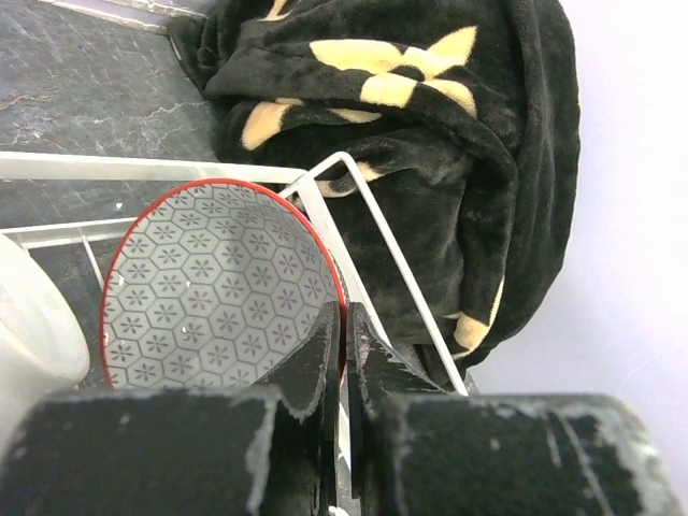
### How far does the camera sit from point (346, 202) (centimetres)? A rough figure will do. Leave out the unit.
32

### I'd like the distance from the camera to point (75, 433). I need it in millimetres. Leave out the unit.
32

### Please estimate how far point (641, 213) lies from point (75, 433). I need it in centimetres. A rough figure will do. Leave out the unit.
56

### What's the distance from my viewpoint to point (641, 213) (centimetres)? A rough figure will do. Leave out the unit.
47

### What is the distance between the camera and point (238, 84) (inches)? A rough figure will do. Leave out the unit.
13

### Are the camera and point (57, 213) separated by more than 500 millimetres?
no

